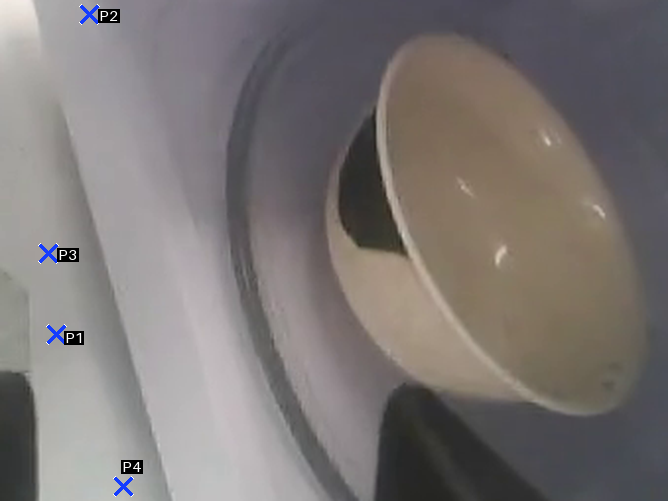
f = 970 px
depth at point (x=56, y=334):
29.4 cm
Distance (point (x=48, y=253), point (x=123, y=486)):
7.7 cm
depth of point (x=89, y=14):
28.2 cm
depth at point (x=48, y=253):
30.4 cm
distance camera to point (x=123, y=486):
28.8 cm
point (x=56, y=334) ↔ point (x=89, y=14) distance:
9.8 cm
